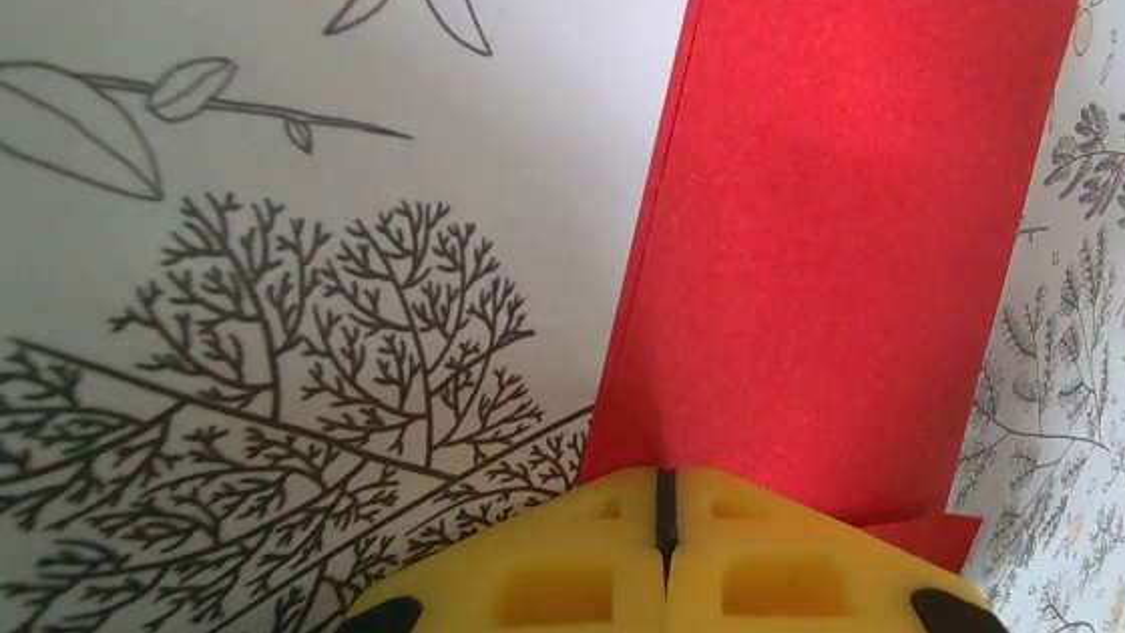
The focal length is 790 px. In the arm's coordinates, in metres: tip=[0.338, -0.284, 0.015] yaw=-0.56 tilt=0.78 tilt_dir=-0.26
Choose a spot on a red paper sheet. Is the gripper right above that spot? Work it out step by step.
Red paper sheet: pixel (880, 7)
Spot straight below the gripper: (651, 496)
Error right in the picture ≈ 0.042 m
Error up in the picture ≈ 0.058 m
Picture right, in the arm's axes = (cos(yaw), sin(yaw)) = (cos(-0.56), sin(-0.56)) = (0.847, -0.531)
Picture up, in the arm's axes = (-sin(yaw), cos(yaw)) = (0.531, 0.847)
Move = error right × picture right + error up × picture up = 0.042 × (0.847, -0.531) + 0.058 × (0.531, 0.847) = (0.066, 0.027) m
New position = tip + move = (0.338, -0.284) + (0.066, 0.027) = (0.404, -0.257) m
Length of the move = √(0.066² + 0.027²) = 0.071 m
Lined up (within 0.02 m)? 0.071 ≥ 0.02, so no
